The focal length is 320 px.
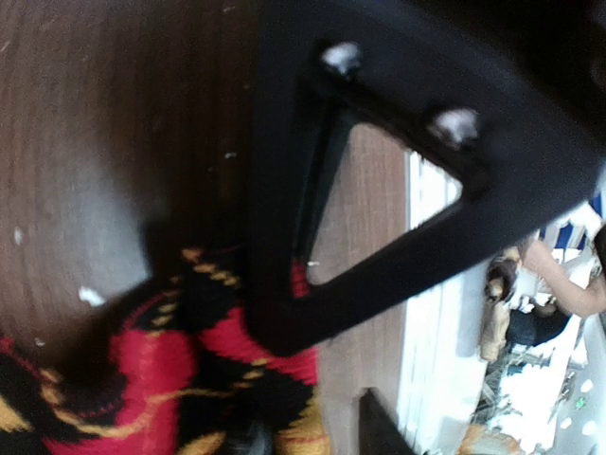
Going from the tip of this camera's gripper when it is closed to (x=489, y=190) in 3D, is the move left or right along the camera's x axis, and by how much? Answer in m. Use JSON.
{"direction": "right", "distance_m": 0.026}

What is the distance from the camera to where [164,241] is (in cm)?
6.8

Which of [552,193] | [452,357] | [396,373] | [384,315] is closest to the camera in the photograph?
[552,193]

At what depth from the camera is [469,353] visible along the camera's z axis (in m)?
0.392

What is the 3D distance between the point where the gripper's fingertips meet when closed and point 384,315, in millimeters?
78

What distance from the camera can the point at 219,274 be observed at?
2.69 inches

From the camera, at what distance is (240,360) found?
0.223 ft

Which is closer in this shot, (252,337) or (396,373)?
(252,337)

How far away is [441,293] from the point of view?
0.236 m

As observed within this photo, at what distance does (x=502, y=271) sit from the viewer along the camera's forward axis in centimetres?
39.6

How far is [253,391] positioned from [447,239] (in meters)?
0.055

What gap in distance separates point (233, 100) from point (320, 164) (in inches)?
1.21

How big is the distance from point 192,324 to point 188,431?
0.027 m

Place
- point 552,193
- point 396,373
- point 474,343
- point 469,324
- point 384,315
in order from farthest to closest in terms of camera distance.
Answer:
point 474,343 → point 469,324 → point 396,373 → point 384,315 → point 552,193

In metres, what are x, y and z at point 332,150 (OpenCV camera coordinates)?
(0.005, -0.022, 0.078)

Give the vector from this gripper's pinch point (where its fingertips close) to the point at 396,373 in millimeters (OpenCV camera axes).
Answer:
(53, 34, 92)

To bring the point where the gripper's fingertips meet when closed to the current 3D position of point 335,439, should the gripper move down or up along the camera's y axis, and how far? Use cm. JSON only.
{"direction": "down", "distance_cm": 4.7}

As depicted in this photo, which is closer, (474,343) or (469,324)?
(469,324)

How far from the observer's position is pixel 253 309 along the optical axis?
6.9 cm

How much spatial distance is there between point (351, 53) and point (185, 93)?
0.042 metres

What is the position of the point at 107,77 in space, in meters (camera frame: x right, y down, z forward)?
(-0.043, -0.034, 0.052)

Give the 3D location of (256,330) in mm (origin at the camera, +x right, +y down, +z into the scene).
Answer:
(-13, 21, 70)

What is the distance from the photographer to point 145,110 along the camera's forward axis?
0.198 ft

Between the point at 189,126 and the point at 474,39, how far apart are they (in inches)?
2.47

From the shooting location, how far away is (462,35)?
36 mm

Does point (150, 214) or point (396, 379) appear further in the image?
point (396, 379)

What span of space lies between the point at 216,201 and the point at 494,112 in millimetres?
65
